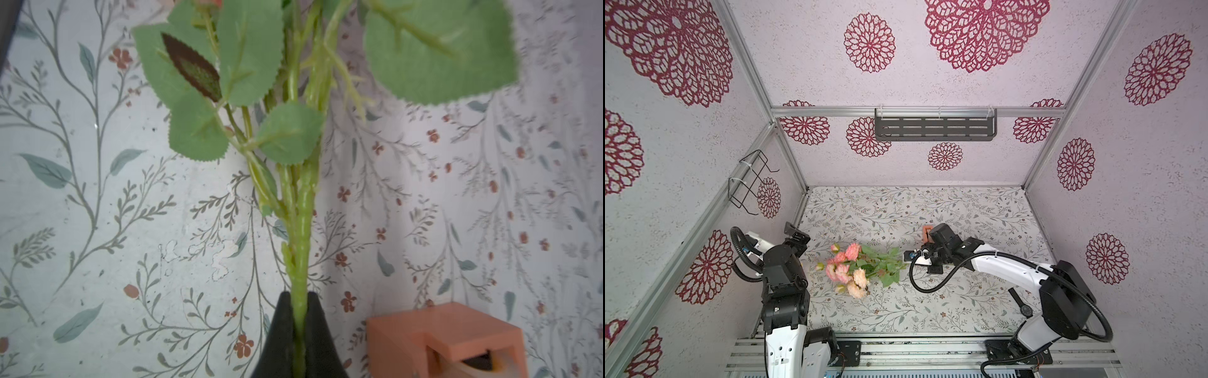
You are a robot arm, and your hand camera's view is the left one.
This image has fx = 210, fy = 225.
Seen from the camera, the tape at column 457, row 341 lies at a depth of 6.4 inches.
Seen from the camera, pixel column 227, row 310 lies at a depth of 6.6 inches.
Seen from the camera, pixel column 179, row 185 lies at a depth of 6.7 inches.
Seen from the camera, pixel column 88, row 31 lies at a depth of 6.5 inches.
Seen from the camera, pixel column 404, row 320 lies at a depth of 7.8 inches.
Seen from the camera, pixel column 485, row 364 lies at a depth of 6.5 inches.
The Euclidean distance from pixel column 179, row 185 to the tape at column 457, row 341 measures 9.7 inches.
